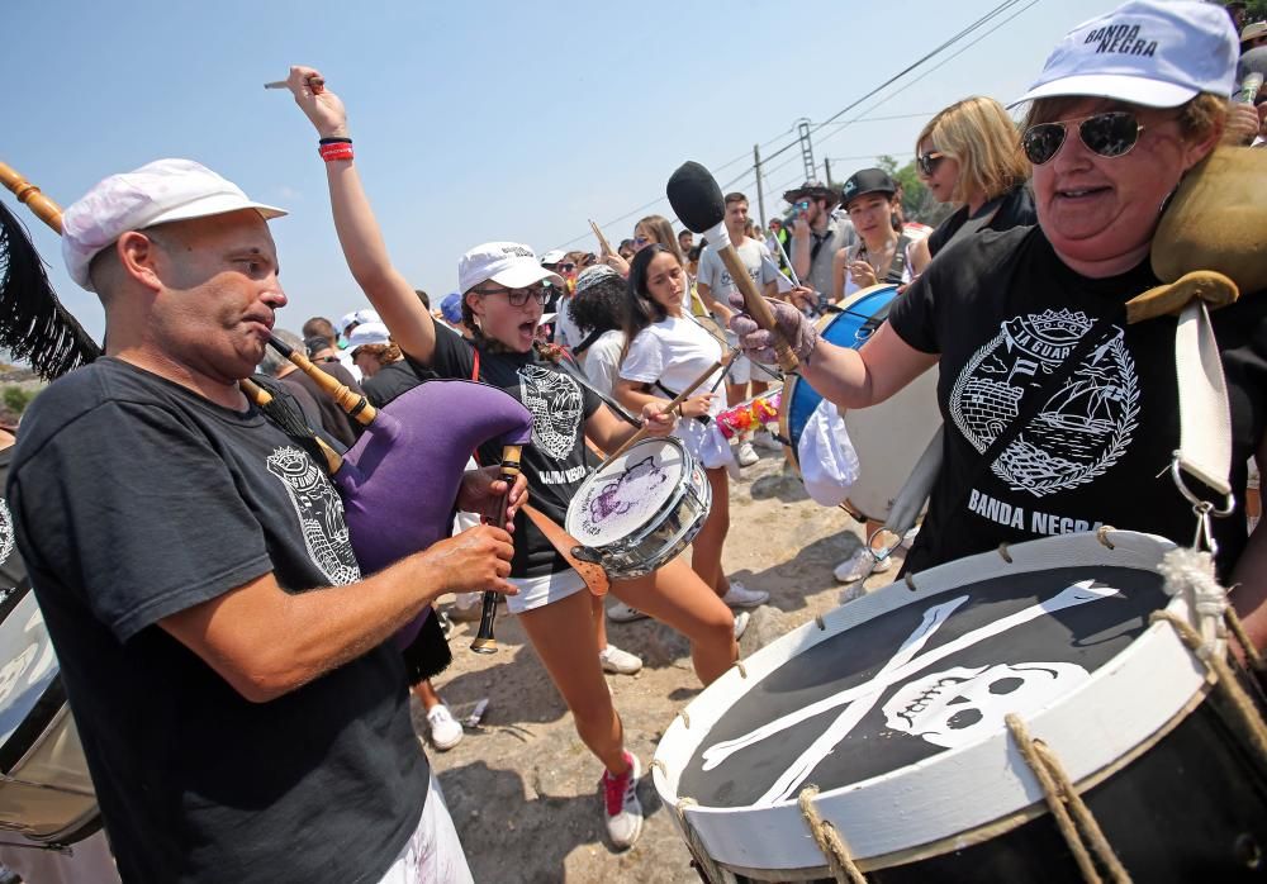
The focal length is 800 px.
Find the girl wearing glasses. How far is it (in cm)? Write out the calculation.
Location: (544, 460)
Edges: (303, 67), (639, 827)
Size in pixels = sqrt((639 - 303)^2 + (827 - 67)^2) = 831 px
Real size: about 187.6 cm
Depth = focal length * real size / size in pixels = 800 * 187.6 / 831 = 180.6 cm
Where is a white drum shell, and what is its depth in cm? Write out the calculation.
Location: (949, 771)
Edges: (691, 825), (1181, 642)
Size in pixels = sqrt((1181 - 691)^2 + (825 - 642)^2) = 523 px
Real size: about 49.3 cm
Depth = focal length * real size / size in pixels = 800 * 49.3 / 523 = 75.4 cm
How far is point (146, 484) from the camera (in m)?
0.885
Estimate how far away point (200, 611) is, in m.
0.898
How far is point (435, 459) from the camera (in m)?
1.241
